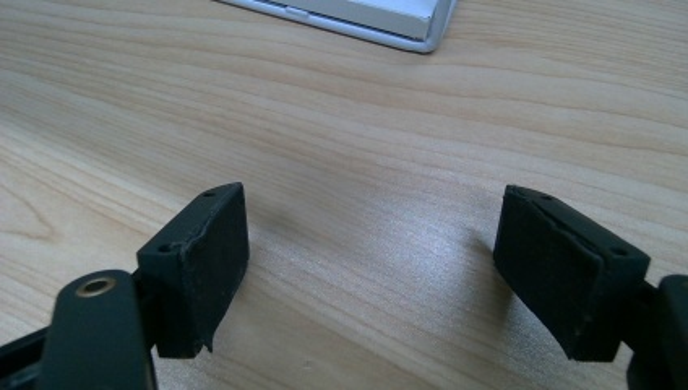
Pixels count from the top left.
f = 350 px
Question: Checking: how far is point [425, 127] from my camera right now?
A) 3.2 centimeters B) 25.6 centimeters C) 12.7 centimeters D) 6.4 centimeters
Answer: C

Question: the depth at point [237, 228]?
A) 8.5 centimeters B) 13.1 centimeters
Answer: A

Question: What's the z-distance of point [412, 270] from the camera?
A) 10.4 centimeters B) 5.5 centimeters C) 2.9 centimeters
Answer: A

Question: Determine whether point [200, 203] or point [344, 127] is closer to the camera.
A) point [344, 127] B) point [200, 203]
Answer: B

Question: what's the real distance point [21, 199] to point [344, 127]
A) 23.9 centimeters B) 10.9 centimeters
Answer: B

